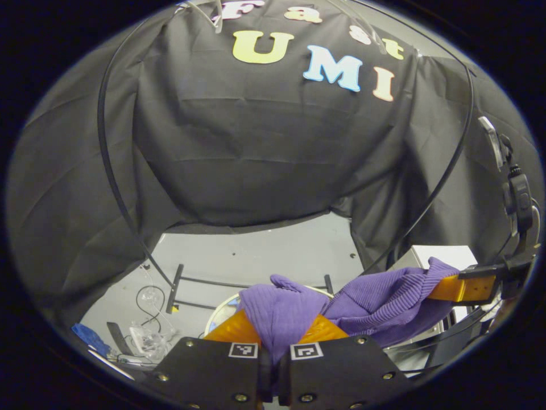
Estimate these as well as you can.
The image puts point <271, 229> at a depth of 114.5 cm.
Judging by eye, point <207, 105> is 62.8 cm from the camera.
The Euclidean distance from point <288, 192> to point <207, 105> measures 66.2 cm.
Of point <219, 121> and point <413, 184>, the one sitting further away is point <413, 184>.
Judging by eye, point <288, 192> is 101.0 cm from the camera.
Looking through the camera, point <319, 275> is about 91.4 cm away.
